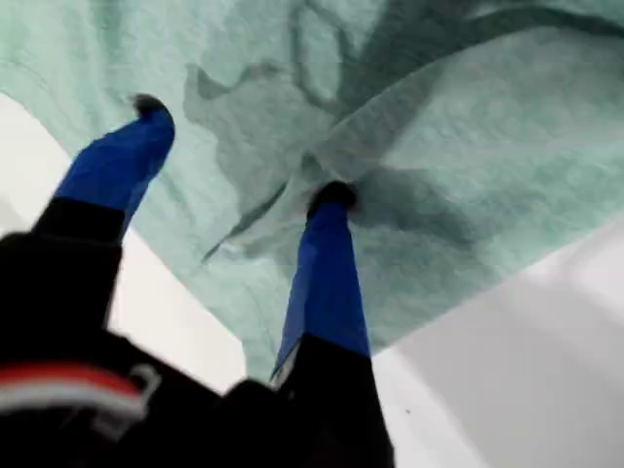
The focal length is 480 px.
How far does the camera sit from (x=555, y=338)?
144 millimetres

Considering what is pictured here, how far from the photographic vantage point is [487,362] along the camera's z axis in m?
0.160

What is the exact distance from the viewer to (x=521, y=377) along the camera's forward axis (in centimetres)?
15.5

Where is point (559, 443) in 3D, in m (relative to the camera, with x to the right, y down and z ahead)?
(0.081, 0.068, 0.157)

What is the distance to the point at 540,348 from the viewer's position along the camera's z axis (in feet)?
0.484

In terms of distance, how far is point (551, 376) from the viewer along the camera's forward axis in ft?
0.489

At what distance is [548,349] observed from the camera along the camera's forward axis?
0.146 metres

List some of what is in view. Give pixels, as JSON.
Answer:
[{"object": "tshirt", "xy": [468, 146]}]

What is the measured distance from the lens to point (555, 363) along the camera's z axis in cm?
14.6

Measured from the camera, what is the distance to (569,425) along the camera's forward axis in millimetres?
152
